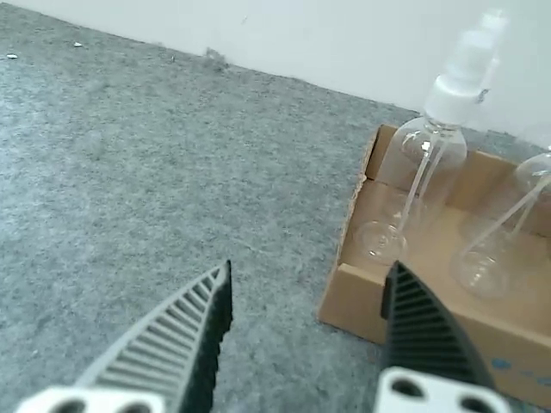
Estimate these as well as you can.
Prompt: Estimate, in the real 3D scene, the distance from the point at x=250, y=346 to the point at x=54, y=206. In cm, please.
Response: Looks like 16.8 cm.

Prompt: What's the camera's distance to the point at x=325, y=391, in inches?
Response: Maybe 7.9 in.

